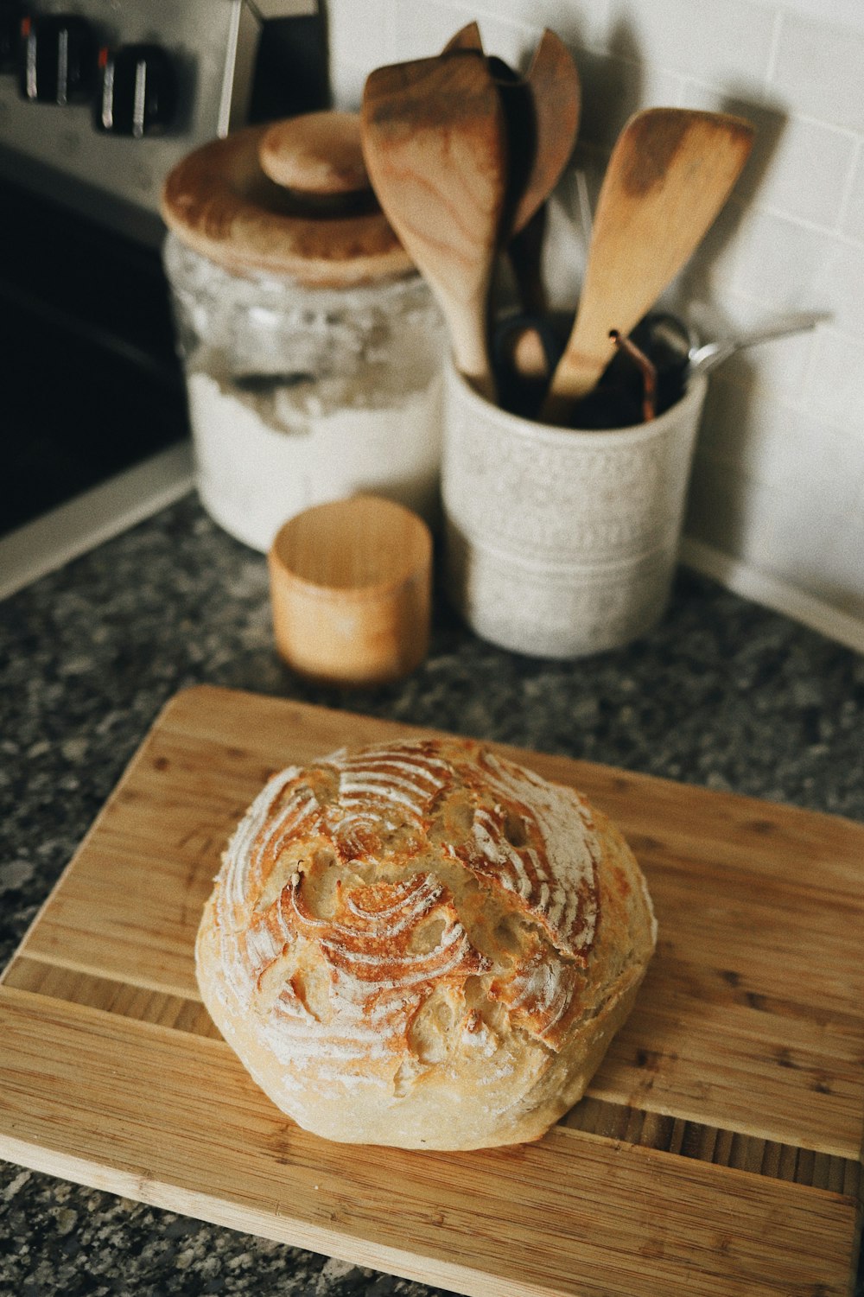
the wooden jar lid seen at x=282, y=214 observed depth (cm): 94.5
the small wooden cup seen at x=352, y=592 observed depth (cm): 93.6
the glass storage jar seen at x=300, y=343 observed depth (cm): 96.6
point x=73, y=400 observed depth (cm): 113.4
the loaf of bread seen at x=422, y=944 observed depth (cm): 77.1
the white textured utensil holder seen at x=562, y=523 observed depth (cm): 93.3
